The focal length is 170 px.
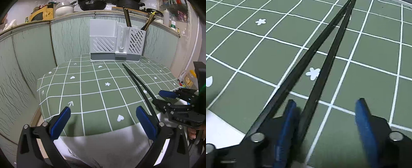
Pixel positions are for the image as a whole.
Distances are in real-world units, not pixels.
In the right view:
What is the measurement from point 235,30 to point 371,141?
19.6 centimetres

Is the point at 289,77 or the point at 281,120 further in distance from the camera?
the point at 289,77

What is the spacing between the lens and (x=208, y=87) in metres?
0.151

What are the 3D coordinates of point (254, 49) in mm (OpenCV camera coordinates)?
(-59, -36, 178)

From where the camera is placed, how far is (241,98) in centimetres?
14.4

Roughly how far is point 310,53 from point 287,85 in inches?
1.62

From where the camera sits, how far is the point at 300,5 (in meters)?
0.227

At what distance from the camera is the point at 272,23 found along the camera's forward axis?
202 millimetres

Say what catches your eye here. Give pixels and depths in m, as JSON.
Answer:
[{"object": "green checked mat", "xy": [411, 85], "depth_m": 0.139}]

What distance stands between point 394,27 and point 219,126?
0.217 meters

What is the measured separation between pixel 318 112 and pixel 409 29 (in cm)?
15.9

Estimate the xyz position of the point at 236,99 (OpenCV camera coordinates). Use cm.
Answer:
(-6.3, 1.5, 14.3)

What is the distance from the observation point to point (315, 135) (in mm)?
122

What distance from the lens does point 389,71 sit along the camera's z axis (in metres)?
0.150

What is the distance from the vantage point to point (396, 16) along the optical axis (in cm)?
20.6

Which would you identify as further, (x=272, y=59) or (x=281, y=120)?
(x=272, y=59)

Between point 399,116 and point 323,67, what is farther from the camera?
point 323,67

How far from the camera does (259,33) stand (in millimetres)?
193
